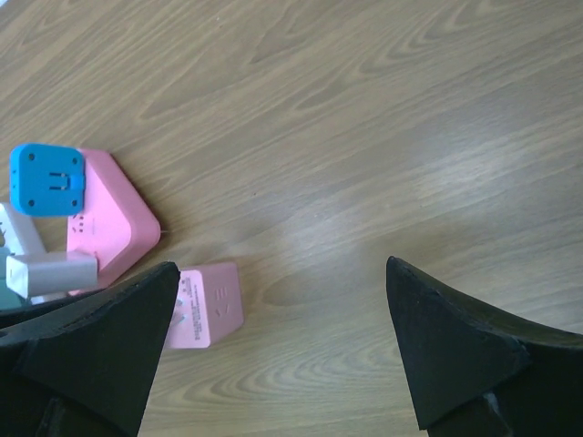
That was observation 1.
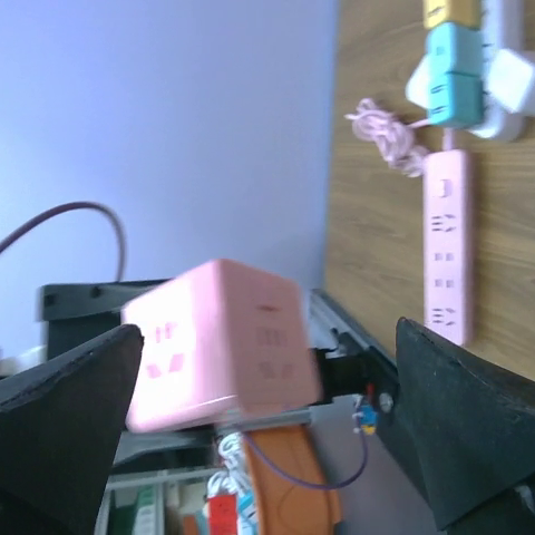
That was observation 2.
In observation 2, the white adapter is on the right.
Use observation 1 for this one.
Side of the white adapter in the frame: left.
